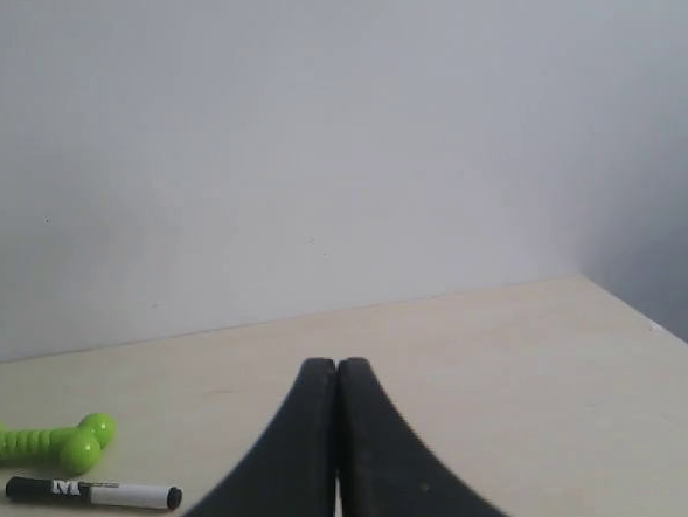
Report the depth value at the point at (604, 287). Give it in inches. Roughly 30.6 inches from the viewpoint.
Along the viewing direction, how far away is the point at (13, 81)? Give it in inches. Roughly 22.4 inches from the viewpoint.
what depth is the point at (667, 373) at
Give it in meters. About 0.551 meters.
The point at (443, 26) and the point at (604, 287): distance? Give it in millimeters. Roughly 406 millimeters.
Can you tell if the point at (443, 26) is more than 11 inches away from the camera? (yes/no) Yes
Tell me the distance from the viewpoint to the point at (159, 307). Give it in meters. I'd estimate 0.684 meters.
